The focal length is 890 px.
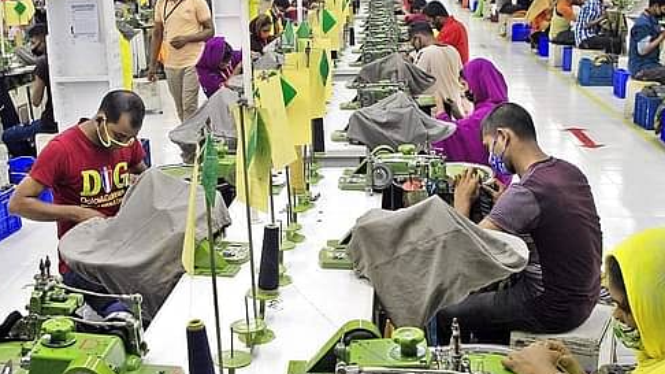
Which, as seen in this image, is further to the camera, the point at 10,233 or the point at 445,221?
the point at 10,233

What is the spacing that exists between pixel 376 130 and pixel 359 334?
2.62m

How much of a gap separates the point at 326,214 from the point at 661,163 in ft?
16.4

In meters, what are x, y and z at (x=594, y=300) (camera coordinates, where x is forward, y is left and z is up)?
(3.36, -0.98, -0.42)

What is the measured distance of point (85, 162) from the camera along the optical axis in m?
3.70

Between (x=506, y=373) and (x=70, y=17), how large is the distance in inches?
200

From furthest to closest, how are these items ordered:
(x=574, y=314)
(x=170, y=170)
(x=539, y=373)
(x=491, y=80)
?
(x=491, y=80), (x=170, y=170), (x=574, y=314), (x=539, y=373)

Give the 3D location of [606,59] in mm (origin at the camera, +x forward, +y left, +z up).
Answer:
(11789, -3571, 1658)

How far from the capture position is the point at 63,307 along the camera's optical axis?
228 centimetres

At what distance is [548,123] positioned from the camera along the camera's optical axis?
9.60 meters

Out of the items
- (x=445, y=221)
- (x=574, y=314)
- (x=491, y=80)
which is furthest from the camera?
(x=491, y=80)

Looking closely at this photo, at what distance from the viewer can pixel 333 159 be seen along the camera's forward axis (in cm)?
501

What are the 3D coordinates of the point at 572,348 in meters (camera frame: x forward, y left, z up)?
(3.29, -0.88, -0.59)

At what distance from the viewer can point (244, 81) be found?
2.76m

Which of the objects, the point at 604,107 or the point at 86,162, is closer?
the point at 86,162

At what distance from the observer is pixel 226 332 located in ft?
8.40

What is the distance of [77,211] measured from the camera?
11.8ft

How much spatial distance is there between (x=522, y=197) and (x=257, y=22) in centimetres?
530

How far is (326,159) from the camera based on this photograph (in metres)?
5.01

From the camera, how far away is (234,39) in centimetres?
1031

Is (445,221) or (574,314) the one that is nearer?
(445,221)

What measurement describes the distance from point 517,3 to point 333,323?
52.1ft

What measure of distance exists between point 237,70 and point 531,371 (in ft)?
18.2
